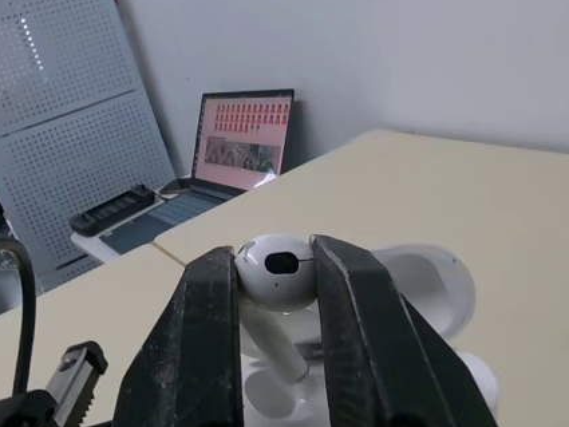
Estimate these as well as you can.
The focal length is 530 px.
farther from camera (the white earbud at pixel (276, 275) vs the pegboard panel at pixel (14, 58)) ... the pegboard panel
measured depth of the point at (20, 254) ... 0.175 metres
the point at (237, 356) z-depth ... 0.067 metres
farther from camera (the point at (425, 273) vs the point at (35, 391)) ... the point at (35, 391)
deeper of the point at (138, 84) and the point at (234, 293) ... the point at (138, 84)
direct distance the white earbud at pixel (276, 275)–the pegboard panel at pixel (14, 58) ... 1.230 metres
the point at (213, 145) depth ... 1.123 metres
